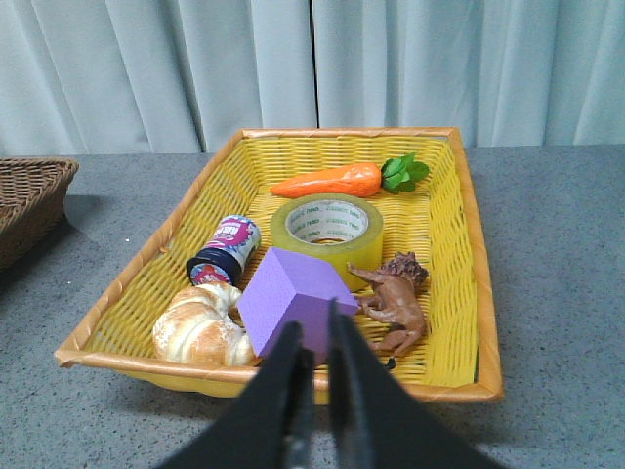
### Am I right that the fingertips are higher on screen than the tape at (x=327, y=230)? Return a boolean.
false

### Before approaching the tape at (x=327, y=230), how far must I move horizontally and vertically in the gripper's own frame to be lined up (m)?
right by 0.014 meters, down by 0.118 meters

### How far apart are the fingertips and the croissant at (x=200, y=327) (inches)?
10.0 inches

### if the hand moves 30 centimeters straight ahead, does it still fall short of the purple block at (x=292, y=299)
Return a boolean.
false

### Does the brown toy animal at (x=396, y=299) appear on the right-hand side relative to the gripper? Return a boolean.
true

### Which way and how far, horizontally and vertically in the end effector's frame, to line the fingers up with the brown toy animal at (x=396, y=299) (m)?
right by 0.066 meters, down by 0.125 meters

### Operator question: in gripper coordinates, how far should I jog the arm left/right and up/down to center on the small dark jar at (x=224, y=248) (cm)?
left by 8.5 centimeters, down by 10.7 centimeters

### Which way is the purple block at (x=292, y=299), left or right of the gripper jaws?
left

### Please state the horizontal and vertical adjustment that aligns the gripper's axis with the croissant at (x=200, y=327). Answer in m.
left by 0.084 meters, down by 0.125 meters

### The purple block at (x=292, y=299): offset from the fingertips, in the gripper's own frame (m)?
left by 0.016 meters, down by 0.092 meters, forward by 0.190 meters

